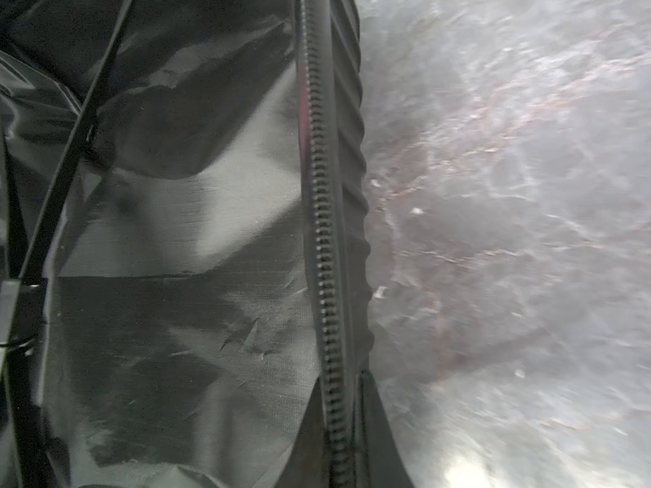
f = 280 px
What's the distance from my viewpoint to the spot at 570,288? approximately 11.9cm
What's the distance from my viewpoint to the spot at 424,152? approximately 15.7cm
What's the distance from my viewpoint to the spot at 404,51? approximately 17.0cm
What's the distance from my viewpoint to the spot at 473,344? approximately 13.5cm
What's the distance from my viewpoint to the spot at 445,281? approximately 14.4cm
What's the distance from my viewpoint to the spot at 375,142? approximately 17.1cm
